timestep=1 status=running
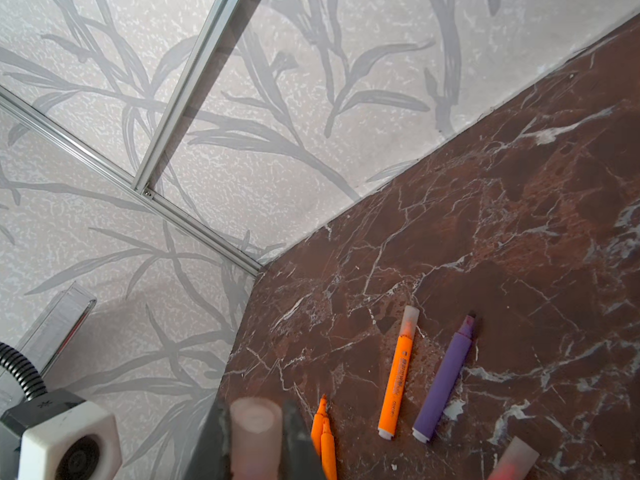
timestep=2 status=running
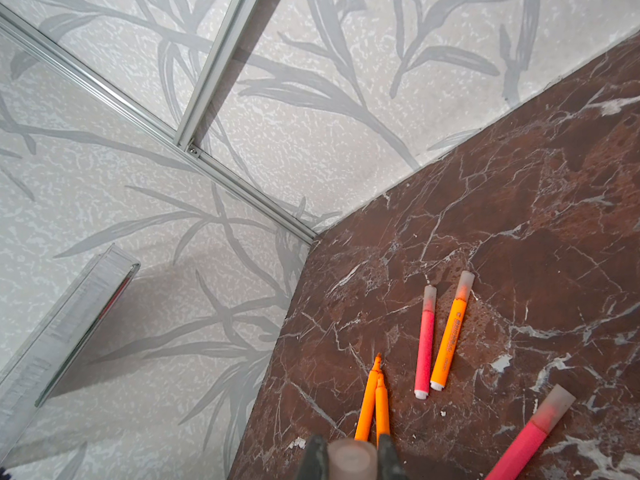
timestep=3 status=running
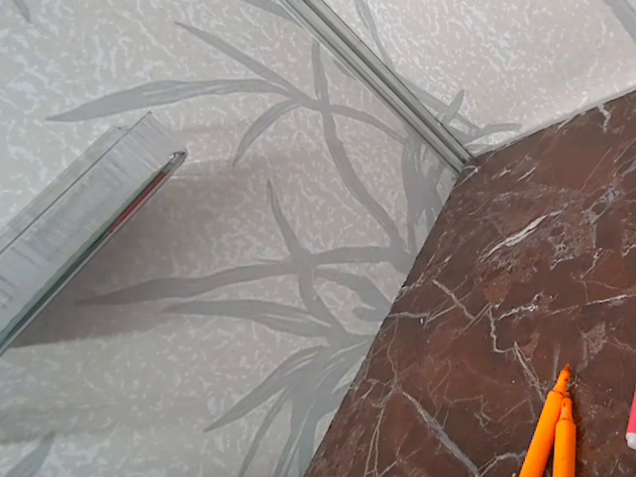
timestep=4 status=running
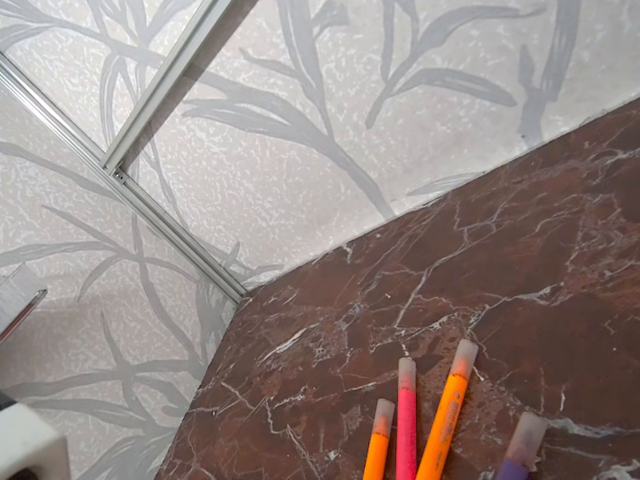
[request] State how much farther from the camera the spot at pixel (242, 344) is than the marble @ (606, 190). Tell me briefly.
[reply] My estimate is 281 mm.
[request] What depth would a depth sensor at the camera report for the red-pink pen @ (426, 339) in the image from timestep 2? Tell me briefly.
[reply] 380 mm from the camera.
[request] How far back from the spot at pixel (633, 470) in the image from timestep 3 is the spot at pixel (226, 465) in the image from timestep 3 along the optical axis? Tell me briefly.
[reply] Approximately 426 mm.
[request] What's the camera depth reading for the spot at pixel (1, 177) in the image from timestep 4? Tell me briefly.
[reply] Roughly 657 mm.
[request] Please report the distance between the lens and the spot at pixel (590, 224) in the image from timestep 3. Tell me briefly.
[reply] 522 mm or so.
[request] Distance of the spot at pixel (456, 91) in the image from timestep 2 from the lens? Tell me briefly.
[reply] I'd say 541 mm.
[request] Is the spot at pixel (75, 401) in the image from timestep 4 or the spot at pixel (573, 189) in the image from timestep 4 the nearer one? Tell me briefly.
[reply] The spot at pixel (573, 189) in the image from timestep 4, it seems.
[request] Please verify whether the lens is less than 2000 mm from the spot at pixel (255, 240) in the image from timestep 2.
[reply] Yes
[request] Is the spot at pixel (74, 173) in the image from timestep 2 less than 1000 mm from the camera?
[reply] Yes
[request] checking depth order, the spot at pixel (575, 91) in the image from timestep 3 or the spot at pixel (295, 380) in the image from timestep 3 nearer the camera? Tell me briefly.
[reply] The spot at pixel (575, 91) in the image from timestep 3 is nearer the lens.
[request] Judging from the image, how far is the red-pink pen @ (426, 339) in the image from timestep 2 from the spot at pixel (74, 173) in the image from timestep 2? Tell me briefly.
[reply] They're about 738 mm apart.
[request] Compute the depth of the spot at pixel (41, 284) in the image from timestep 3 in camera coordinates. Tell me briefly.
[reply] The depth is 613 mm.
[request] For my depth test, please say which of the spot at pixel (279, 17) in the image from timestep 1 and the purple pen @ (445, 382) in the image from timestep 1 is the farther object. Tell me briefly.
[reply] Farther: the spot at pixel (279, 17) in the image from timestep 1
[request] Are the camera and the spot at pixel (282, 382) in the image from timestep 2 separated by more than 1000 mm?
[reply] No
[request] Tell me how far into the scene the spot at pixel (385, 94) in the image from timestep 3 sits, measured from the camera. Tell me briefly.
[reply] Roughly 896 mm.
